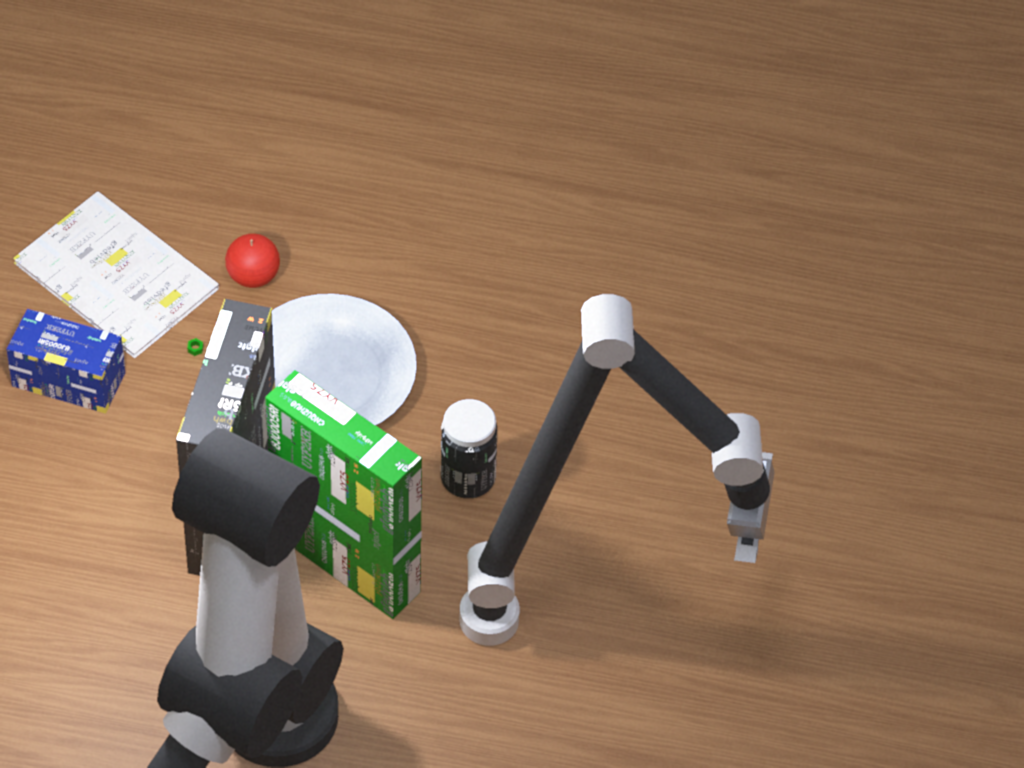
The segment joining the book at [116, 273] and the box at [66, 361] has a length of 0.21 m.
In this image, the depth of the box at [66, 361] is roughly 4.42 m.
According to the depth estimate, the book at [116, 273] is 4.59 m from the camera.
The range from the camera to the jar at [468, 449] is 4.32 m.
